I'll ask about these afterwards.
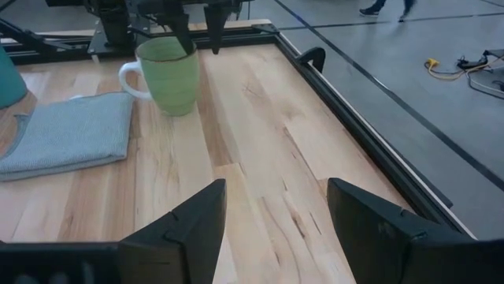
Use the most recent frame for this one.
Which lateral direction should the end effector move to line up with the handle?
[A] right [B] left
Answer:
[B] left
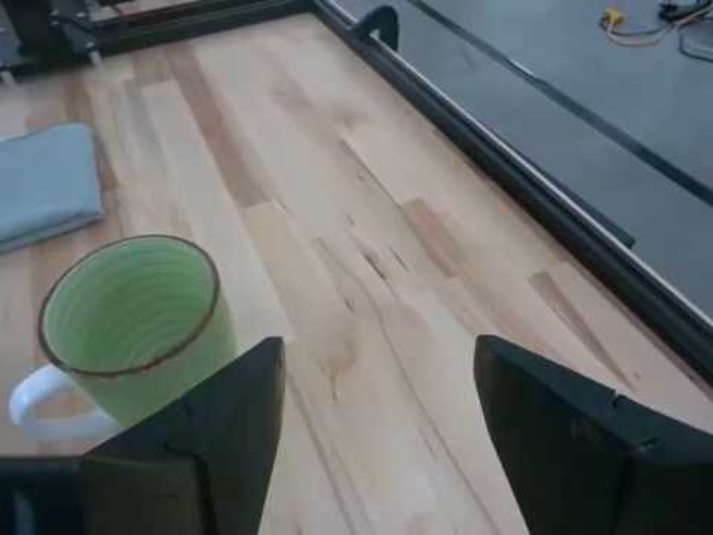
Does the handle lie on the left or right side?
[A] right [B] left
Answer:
[B] left
